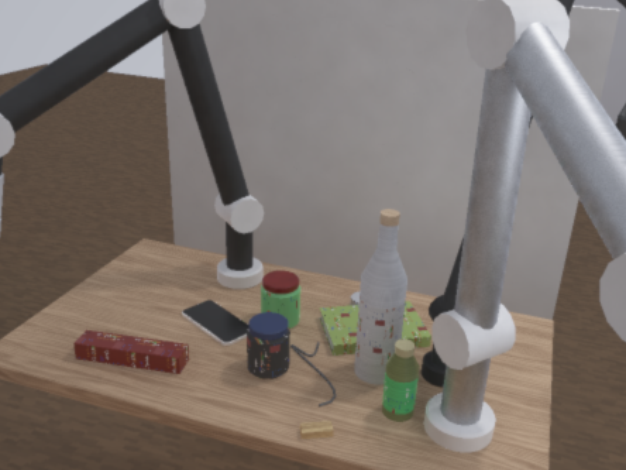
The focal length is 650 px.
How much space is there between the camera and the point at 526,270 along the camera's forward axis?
56.83 inches

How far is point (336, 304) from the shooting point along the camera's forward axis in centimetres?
133.8

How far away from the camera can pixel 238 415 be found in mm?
1029

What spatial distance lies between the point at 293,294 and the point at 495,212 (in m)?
0.497

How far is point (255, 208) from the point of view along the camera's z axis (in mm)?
1321

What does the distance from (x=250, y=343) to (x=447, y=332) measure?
13.59 inches

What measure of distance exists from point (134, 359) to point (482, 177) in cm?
66.4

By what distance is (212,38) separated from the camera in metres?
1.483

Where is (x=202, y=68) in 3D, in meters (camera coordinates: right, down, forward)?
(-0.196, -0.295, 1.163)

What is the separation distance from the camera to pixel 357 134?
1455 mm

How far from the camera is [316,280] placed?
1426 mm

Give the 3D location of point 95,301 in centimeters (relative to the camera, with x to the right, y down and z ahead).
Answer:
(-43.3, 13.2, 132.1)

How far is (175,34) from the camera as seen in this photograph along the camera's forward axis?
1127mm

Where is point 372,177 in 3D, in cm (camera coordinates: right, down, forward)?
(13.7, -13.2, 148.2)

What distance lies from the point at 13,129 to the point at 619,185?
88.7cm

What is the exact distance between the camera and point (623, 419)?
202.1 cm
